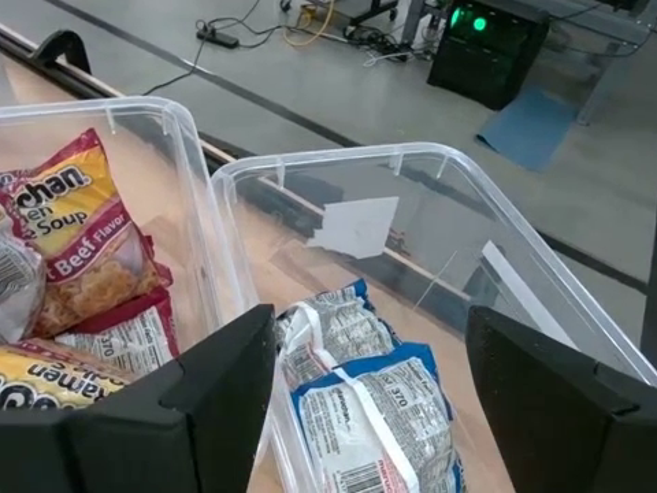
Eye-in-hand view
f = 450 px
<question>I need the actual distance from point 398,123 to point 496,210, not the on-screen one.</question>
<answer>About 2.17 m, straight-line.</answer>
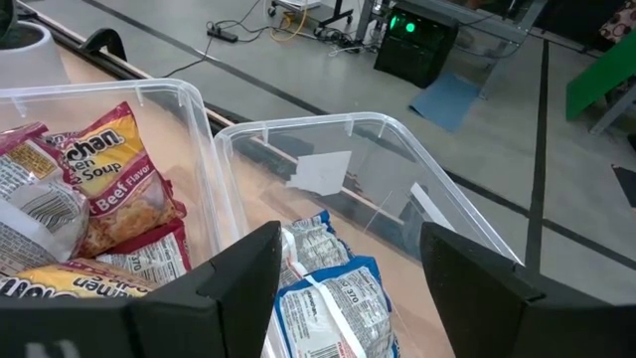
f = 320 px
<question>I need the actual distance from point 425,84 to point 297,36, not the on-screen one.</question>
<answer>About 1.24 m, straight-line.</answer>
